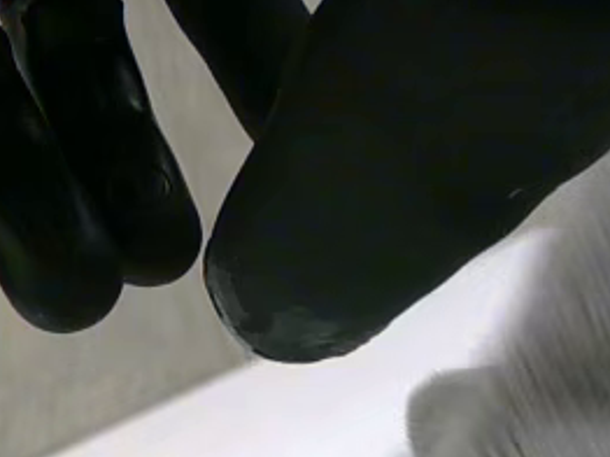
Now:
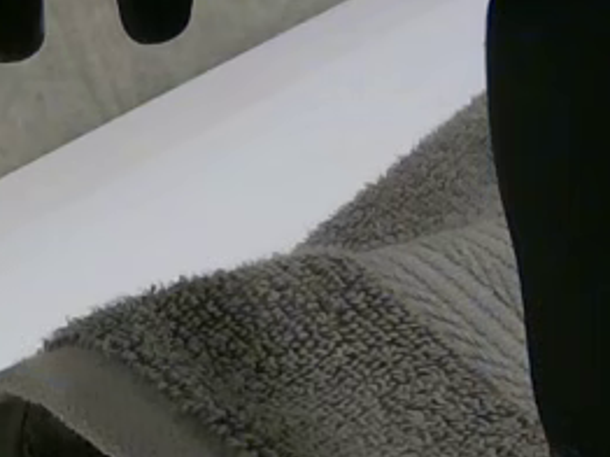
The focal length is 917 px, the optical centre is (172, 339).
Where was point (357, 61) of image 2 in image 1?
[461, 343]
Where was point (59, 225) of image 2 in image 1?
out of view
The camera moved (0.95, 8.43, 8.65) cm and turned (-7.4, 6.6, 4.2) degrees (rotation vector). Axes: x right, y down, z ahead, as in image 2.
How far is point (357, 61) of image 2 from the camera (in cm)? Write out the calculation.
Same point in image 1: (461, 343)
Lens distortion: small
With the camera's turn undone = (461, 343) rotated by (7.4, -6.6, -4.2) degrees = (346, 209)
Disparity in y = 209 - 61 = 148 px
Pixels from centre = 209 - 339 = -130 px
Depth = (focal length * move down - pixels from centre * move ahead) / disparity = (917 * 8.43 - (-130) * 8.65) / 148 = (7730.31 - (-1124.5)) / 148 = 8854.81 / 148 = 59.8 cm
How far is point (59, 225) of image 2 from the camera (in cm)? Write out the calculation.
Same point in image 1: out of view, so can't triangulate
Depth ~ 52.5 cm
